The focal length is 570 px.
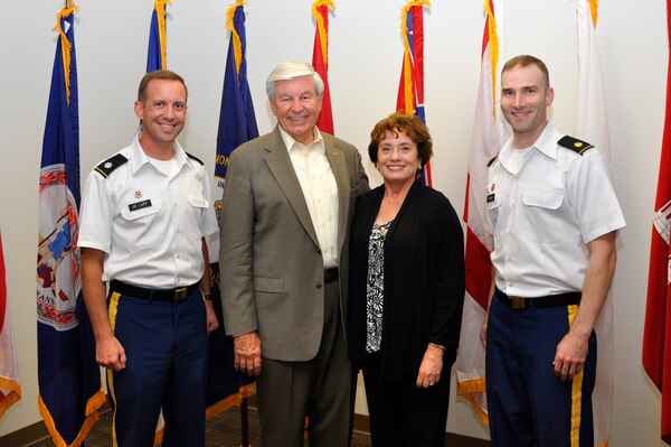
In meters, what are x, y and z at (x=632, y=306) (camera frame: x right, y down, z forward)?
(1.34, 0.37, 2.55)

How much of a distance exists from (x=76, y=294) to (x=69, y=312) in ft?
0.27

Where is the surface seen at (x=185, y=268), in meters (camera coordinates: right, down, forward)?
(-0.56, 0.17, 2.12)

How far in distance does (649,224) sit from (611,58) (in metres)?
0.75

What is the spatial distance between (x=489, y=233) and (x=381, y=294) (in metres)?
0.59

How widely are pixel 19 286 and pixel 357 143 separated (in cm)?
195

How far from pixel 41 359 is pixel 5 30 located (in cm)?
163

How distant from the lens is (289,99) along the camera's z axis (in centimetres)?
215

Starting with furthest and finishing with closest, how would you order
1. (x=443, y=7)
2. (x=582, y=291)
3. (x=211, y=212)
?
1. (x=443, y=7)
2. (x=211, y=212)
3. (x=582, y=291)

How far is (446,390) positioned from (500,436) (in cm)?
25

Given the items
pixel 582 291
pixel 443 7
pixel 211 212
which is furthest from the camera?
pixel 443 7

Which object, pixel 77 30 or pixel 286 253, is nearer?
pixel 286 253

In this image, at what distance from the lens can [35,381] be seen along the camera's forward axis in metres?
3.04

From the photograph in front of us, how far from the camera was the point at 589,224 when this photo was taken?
182 centimetres

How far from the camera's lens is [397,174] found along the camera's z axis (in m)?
2.07

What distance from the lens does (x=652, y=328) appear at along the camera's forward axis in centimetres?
221

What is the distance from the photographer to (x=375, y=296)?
6.63 feet

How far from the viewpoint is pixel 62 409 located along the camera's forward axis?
2537 mm

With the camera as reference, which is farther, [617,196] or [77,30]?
[77,30]

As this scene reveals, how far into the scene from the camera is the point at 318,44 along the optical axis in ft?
9.93

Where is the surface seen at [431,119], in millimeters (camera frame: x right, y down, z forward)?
(505, -550, 2998)

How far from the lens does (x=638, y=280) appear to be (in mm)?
2527

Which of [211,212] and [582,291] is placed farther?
[211,212]
